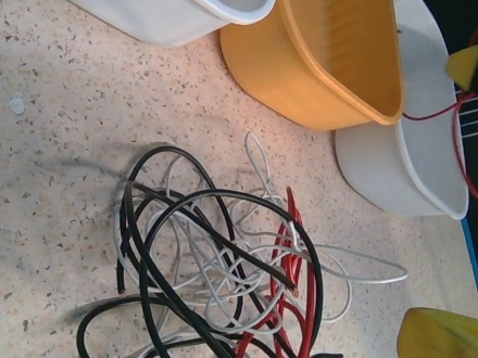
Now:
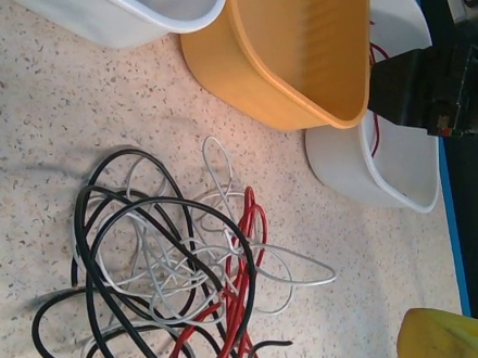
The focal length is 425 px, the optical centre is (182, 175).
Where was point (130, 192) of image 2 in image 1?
[170, 192]
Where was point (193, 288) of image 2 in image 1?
[240, 296]
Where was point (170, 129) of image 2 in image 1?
[203, 128]
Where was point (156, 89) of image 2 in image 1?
[189, 86]
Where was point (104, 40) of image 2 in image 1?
[140, 29]
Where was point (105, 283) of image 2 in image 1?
[152, 289]
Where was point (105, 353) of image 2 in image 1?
out of view
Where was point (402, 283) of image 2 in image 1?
[430, 294]
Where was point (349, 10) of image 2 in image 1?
[370, 11]
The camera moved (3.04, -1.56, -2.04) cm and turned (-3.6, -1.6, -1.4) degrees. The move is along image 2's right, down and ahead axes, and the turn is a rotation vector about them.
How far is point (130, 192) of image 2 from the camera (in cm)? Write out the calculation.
In image 1: (170, 192)
Lens distortion: small
Corrected for the turn = (170, 192) rotated by (3.6, 1.6, 1.4) degrees = (182, 165)
Disparity in x = 182 − 130 = 52 px
Pixels from centre = 182 − 182 = 0 px
Depth = (focal length × move right − pixels from centre × move ahead) ÷ disparity = (425 × 3.04 − 0 × (-2.04)) ÷ 52 = (1292 − 0) ÷ 52 = 1292 ÷ 52 = 24.8 cm
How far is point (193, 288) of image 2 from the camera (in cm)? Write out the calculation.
In image 1: (240, 296)
Lens distortion: small
Corrected for the turn = (240, 296) rotated by (3.6, 1.6, 1.4) degrees = (249, 270)
Disparity in x = 249 − 193 = 56 px
Pixels from centre = 249 − 182 = 67 px
Depth = (focal length × move right − pixels from centre × move ahead) ÷ disparity = (425 × 3.04 − 67 × (-2.04)) ÷ 56 = (1292 − (-136.68)) ÷ 56 = 1428.68 ÷ 56 = 25.5 cm
